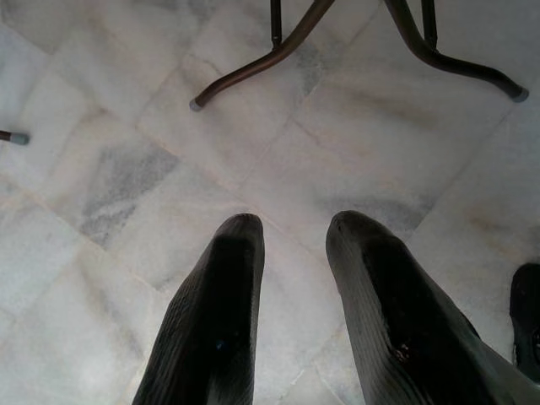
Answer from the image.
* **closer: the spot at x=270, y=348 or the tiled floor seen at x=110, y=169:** the spot at x=270, y=348
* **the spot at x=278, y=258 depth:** 682 mm
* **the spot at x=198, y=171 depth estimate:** 729 mm
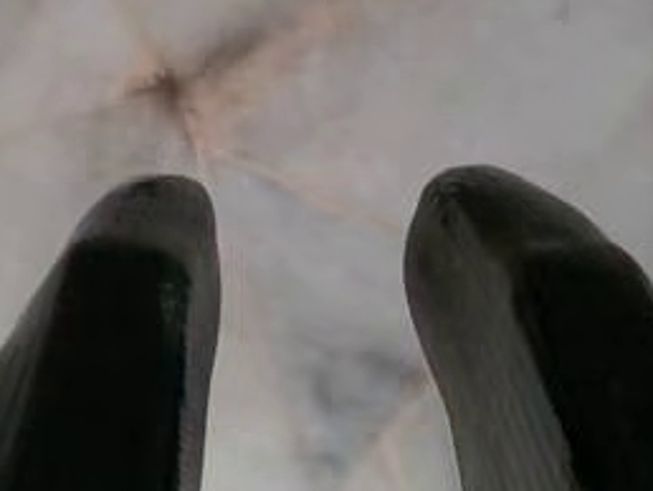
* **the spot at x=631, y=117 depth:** 704 mm
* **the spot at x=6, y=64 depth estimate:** 761 mm
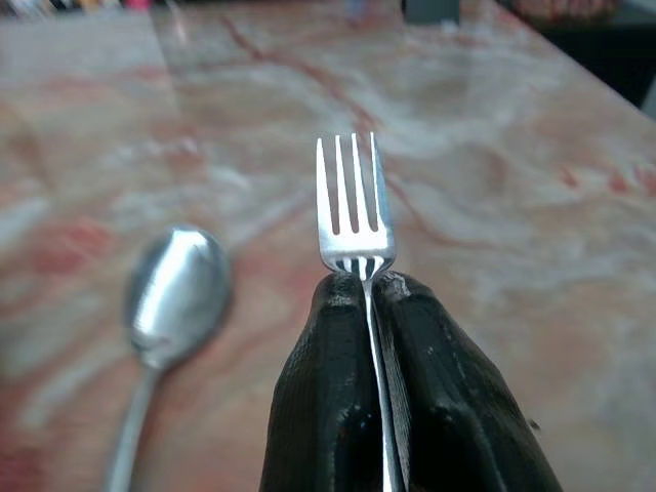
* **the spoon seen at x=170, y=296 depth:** 154 mm
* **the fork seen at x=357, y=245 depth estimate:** 124 mm
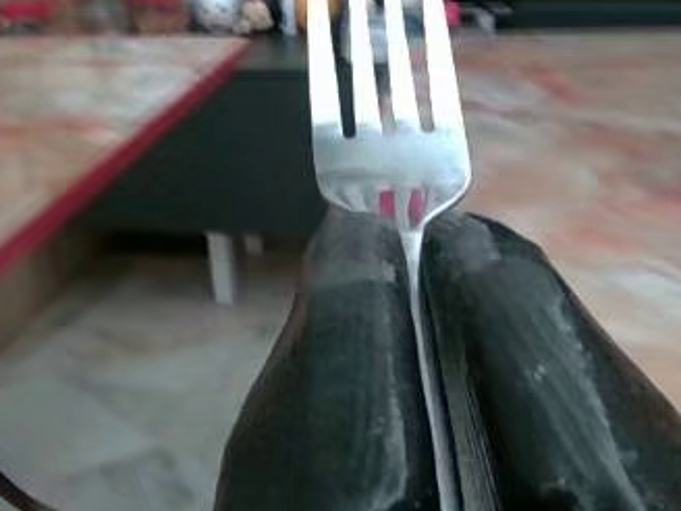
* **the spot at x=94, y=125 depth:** 720 mm
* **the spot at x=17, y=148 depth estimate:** 666 mm
